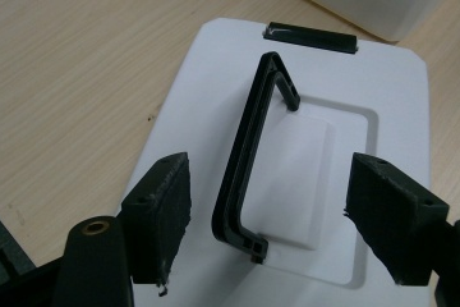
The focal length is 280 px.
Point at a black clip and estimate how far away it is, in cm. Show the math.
Position in the image: (309, 37)
Edges: (266, 30), (356, 45)
Apparent size = sqrt((356 - 266)**2 + (45 - 30)**2) = 91 px
Real size ~ 6.7 cm
Depth = focal length * real size / apparent size = 280 * 6.7 / 91 = 20.6 cm
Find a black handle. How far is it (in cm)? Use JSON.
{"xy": [247, 166], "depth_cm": 13.0}
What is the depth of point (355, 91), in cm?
19.0
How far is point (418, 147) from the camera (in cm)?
17.2
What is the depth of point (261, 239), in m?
0.148
